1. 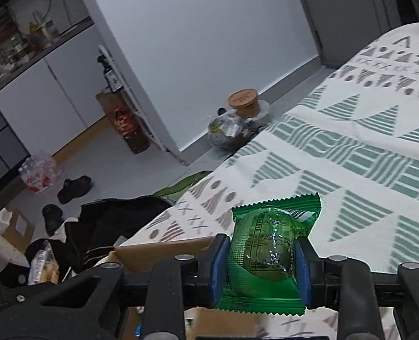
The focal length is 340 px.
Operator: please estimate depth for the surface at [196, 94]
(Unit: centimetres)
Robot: Around 150 cm.
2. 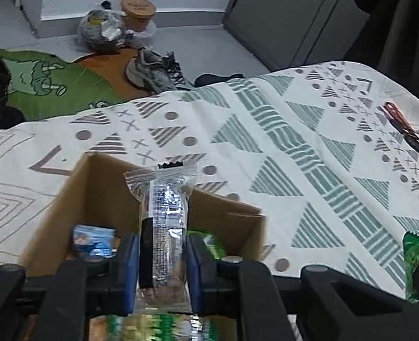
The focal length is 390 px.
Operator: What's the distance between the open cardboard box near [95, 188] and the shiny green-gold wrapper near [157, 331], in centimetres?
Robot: Around 14 cm.
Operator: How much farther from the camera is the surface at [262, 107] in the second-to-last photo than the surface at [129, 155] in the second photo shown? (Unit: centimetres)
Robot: 108 cm.
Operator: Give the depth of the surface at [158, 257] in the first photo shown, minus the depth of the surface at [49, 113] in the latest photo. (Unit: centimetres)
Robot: -67 cm.
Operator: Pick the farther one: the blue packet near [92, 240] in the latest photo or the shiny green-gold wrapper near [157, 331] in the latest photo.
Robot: The blue packet.
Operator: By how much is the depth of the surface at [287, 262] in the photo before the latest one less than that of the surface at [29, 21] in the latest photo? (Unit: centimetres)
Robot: 118 cm.
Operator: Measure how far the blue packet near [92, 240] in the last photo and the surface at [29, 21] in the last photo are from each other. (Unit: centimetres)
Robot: Around 131 cm.
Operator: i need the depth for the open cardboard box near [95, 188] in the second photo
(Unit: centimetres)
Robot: Around 32 cm.
